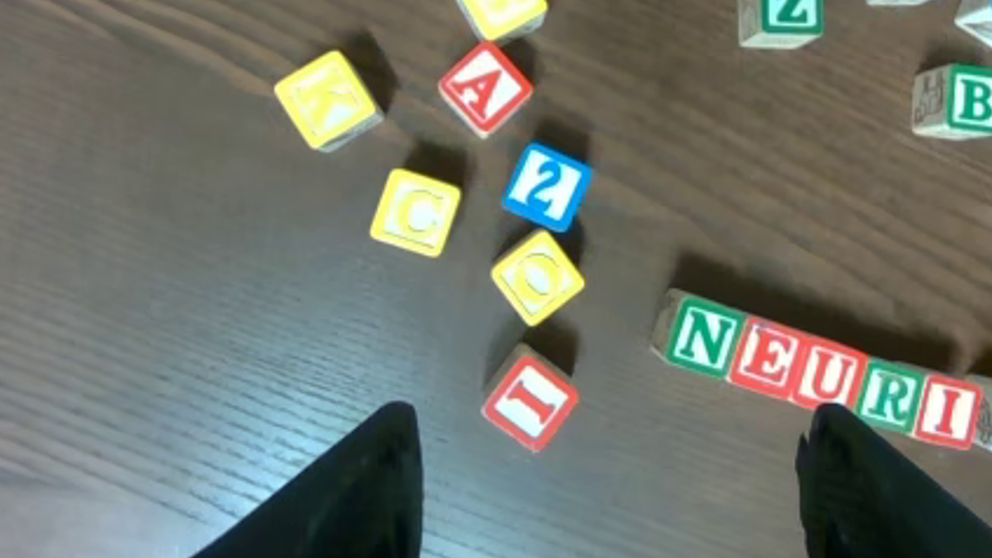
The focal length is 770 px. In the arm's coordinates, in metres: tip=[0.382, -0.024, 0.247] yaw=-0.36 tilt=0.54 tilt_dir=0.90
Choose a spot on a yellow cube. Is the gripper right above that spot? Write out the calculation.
Yellow cube: pixel (535, 275)
Going straight down, the gripper lands at: (502, 291)
Offset right in the picture ≈ 0.014 m
Offset up in the picture ≈ 0.006 m
Picture right, in the arm's axes = (cos(yaw), sin(yaw)) = (cos(-0.36), sin(-0.36)) = (0.936, -0.352)
Picture up, in the arm's axes = (-sin(yaw), cos(yaw)) = (0.352, 0.936)
Move = offset right * picture right + offset up * picture up = 0.014 * (0.936, -0.352) + 0.006 * (0.352, 0.936) = (0.015, 0.001) m
Target = tip + move = (0.382, -0.024) + (0.015, 0.001) = (0.397, -0.023) m
Distance to move = sqrt(0.015^2 + 0.001^2) = 0.015 m
Lined up (within 0.02 m)? 0.015 < 0.02, so yes
